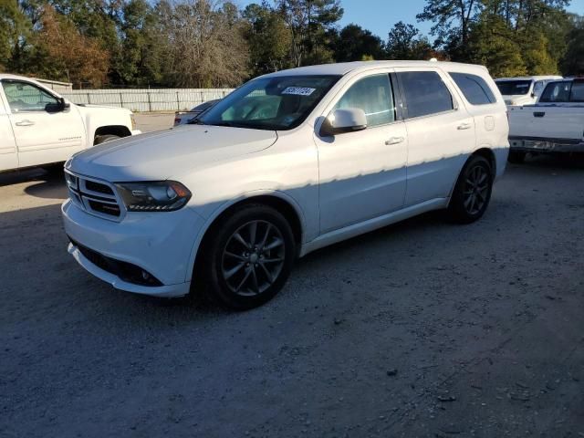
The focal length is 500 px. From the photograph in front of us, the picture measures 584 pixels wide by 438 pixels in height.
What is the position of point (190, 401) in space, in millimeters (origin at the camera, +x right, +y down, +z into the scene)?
(-560, 1002, 2762)

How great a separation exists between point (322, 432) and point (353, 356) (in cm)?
72

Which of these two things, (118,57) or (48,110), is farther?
(118,57)

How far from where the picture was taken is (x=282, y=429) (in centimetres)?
252

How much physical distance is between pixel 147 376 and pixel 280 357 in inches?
31.9

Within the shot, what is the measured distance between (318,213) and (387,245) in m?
1.40

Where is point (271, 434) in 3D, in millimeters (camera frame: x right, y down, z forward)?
(-102, 1069, 2486)

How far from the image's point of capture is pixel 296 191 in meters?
3.82

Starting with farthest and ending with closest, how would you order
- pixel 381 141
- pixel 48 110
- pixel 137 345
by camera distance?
pixel 48 110, pixel 381 141, pixel 137 345

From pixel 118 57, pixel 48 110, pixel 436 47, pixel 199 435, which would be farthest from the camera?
pixel 118 57

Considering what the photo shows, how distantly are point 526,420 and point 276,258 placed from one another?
197 centimetres

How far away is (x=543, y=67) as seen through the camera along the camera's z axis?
145 ft

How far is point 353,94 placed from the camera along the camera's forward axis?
4.38 meters

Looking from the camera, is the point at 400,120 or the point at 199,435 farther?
the point at 400,120

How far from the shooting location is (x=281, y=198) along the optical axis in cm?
375

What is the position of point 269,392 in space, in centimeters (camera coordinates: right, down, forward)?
(-13, 97, 281)

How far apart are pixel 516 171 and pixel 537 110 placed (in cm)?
118

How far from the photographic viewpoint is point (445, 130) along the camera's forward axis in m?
5.16

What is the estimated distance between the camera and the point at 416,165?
4.87 meters

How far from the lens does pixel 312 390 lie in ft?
9.28

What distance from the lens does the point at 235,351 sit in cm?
323

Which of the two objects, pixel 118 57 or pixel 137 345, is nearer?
pixel 137 345

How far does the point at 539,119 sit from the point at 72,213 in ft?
26.8
